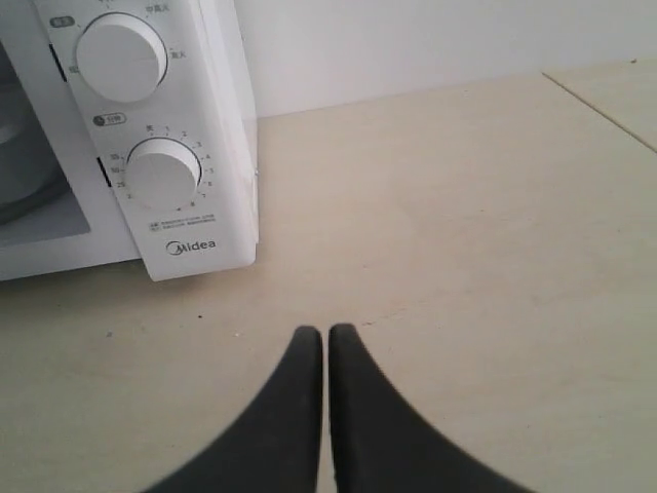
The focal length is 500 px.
Prompt: which is nearer, the point at (105, 231) or the point at (336, 395)
A. the point at (105, 231)
B. the point at (336, 395)
Response: B

Prompt: Tell me if the point at (252, 335) is farther away than the point at (641, 396).
A. Yes
B. No
Response: A

Prompt: quick check: the point at (313, 346) or the point at (510, 453) closer to cam?
A. the point at (510, 453)
B. the point at (313, 346)
Response: B

Prompt: Can you tell how far the point at (377, 347) is from the camera?
A. 7in
B. 27in
C. 52in
D. 14in
Response: D

